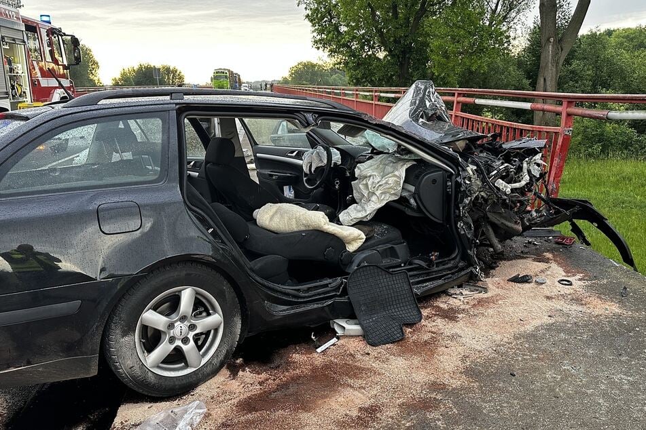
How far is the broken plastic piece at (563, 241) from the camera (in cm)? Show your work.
Edges: (554, 239), (575, 242)
Real size: about 21.1 cm
Size in the image = sqrt((575 - 554)^2 + (242 - 239)^2) = 21 px
Focal length: about 530 px
Distance = focal length * real size / size in the image = 530 * 21.1 / 21 = 532.5 cm
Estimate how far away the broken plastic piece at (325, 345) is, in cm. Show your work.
Edges: (316, 352), (338, 338)
Real size: about 17.1 cm
Size in the image = sqrt((338 - 316)^2 + (352 - 338)^2) = 26 px
Distance = focal length * real size / size in the image = 530 * 17.1 / 26 = 348.6 cm
